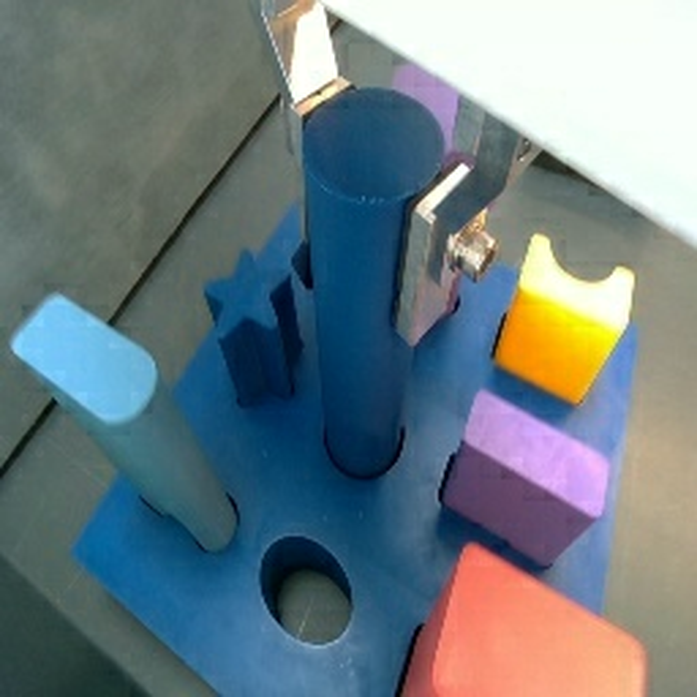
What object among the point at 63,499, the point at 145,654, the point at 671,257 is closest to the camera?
the point at 145,654

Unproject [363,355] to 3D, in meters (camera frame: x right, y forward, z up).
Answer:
(0.008, 0.156, -0.001)

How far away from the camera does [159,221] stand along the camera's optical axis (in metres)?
0.360

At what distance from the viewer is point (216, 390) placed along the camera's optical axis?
0.243 meters

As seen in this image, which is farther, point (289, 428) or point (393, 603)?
point (289, 428)

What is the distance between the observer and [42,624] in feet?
0.735

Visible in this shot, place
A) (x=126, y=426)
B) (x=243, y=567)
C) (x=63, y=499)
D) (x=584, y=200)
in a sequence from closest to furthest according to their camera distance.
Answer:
(x=126, y=426) < (x=243, y=567) < (x=63, y=499) < (x=584, y=200)

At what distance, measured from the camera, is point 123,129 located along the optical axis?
345mm

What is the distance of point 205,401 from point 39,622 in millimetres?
122

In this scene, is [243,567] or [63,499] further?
[63,499]

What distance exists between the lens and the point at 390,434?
0.204m

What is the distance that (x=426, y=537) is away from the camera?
20.1cm

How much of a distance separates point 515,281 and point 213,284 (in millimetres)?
182

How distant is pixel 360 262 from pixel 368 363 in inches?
1.56

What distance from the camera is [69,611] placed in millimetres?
243

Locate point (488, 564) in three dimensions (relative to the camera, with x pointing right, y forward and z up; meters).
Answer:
(0.034, 0.098, -0.037)

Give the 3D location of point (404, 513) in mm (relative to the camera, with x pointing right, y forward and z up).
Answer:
(31, 207, -59)

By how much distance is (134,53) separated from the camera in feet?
1.165

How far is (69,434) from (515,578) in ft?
0.991

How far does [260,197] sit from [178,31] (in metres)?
0.133

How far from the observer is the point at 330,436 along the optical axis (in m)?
0.210

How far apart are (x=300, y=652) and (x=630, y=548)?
7.59 inches

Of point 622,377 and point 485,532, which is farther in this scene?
point 622,377
